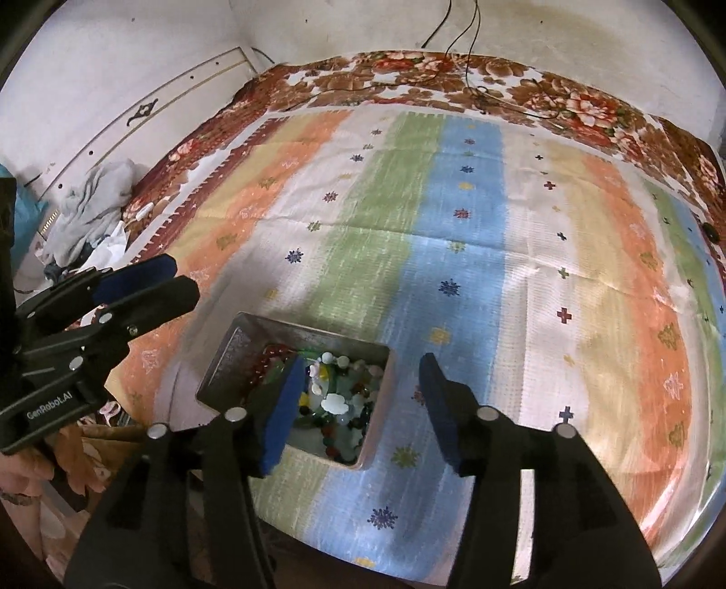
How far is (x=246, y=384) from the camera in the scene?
25.0cm

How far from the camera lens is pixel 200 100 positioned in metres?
0.745

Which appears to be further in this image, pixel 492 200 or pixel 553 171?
pixel 553 171

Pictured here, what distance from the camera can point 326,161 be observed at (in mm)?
460

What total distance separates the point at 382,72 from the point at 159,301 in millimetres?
961

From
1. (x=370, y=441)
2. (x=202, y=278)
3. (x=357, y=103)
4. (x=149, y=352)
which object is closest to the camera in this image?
(x=370, y=441)

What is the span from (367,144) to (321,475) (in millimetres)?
523

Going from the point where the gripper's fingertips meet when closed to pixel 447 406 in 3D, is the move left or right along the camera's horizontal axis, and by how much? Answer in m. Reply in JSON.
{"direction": "right", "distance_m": 0.026}

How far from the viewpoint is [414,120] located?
51.7cm

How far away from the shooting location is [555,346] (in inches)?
9.17

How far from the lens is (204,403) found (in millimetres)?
183

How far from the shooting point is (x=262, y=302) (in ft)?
1.018

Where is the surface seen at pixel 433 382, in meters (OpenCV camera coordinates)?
(0.026, 0.033, 0.099)

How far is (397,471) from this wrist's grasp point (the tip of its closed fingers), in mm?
132

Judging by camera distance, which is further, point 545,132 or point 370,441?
point 545,132

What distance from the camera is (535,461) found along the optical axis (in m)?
0.061

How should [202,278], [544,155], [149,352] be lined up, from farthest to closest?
[544,155]
[202,278]
[149,352]

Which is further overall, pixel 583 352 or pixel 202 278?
pixel 202 278

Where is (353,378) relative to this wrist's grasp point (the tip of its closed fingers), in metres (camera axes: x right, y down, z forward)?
(-0.010, 0.039, 0.108)

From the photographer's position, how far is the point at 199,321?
301 millimetres

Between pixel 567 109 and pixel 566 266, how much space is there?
637 millimetres

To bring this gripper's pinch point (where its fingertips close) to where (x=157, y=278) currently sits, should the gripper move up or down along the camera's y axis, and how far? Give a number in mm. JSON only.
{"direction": "up", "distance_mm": 45}

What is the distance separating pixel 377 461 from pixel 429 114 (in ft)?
2.147

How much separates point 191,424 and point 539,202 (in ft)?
1.747

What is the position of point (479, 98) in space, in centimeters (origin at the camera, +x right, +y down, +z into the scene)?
(31.8, -53.5, 57.7)

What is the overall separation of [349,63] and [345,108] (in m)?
0.420

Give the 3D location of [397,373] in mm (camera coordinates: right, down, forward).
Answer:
(32, 74, 250)
